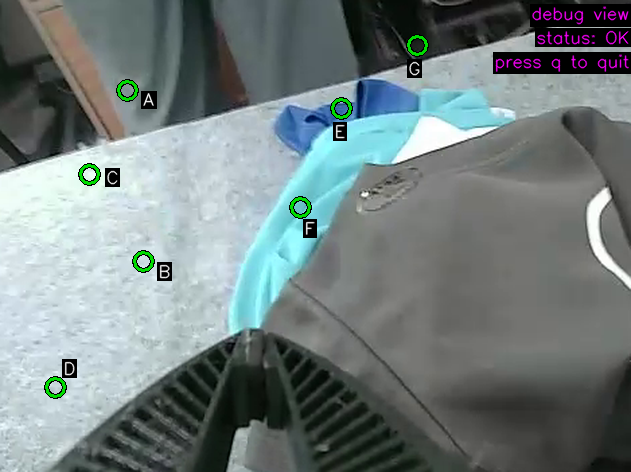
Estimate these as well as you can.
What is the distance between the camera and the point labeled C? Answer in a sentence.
I'd say 0.468 metres.
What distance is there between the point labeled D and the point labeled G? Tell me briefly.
Estimated: 1.723 metres.
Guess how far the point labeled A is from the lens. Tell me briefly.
Maybe 0.933 metres.
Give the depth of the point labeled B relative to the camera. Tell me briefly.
Depth: 0.393 metres.
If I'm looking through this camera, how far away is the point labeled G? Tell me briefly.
1.867 metres, roughly.
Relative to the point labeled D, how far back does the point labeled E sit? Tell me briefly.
About 0.113 metres further away.
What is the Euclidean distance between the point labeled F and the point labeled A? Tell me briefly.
Close to 0.670 metres.
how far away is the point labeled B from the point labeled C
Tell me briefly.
Just about 0.117 metres.
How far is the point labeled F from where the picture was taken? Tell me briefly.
Maybe 0.362 metres.
